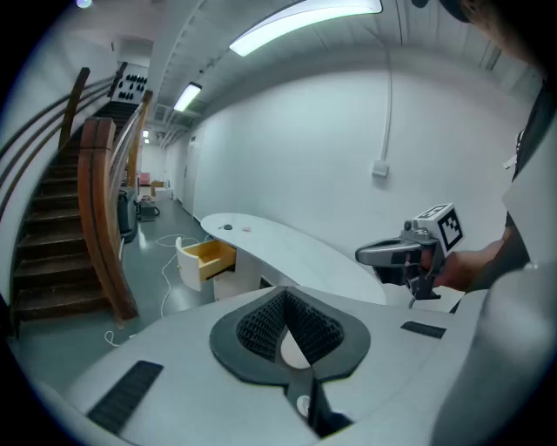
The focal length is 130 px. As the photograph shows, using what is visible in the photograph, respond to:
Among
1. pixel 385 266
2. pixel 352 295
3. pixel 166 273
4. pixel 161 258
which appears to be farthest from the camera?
pixel 161 258

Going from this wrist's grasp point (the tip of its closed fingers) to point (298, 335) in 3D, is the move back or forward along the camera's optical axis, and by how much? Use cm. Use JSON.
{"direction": "back", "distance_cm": 3.0}

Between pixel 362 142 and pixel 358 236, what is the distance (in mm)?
641

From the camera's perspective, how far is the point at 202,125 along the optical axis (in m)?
2.253

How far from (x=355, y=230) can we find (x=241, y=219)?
0.845 metres

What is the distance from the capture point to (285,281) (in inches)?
48.94

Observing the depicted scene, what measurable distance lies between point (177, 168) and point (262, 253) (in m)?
5.053

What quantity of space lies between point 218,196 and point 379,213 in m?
1.943

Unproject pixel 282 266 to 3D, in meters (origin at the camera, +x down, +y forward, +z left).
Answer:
(0.193, 0.562, -0.005)

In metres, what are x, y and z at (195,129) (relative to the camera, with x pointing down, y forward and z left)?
(-2.329, 2.536, 2.149)

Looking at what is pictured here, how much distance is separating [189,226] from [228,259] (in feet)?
6.963

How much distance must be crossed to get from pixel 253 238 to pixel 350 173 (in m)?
0.762

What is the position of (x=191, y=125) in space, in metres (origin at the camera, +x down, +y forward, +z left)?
(-2.673, 2.734, 2.473)

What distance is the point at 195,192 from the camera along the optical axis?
2454mm

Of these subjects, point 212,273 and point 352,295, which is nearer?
point 352,295

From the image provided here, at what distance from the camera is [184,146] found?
3122 mm

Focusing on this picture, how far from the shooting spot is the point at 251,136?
1.339 m

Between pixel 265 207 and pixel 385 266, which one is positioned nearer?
pixel 385 266

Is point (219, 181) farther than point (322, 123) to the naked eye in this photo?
Yes

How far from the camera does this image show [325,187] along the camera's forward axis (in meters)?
0.919

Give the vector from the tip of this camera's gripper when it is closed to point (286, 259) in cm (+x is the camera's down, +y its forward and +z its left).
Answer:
(12.6, 51.4, -1.8)

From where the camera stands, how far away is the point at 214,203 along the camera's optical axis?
6.347ft

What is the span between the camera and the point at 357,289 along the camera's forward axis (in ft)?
1.615

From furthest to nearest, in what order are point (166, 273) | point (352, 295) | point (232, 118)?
point (232, 118) → point (166, 273) → point (352, 295)

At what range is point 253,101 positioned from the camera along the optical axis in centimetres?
129.3

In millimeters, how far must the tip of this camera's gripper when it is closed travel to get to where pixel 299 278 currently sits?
437

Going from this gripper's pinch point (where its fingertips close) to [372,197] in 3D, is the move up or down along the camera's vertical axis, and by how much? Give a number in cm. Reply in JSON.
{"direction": "up", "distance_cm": 21.4}
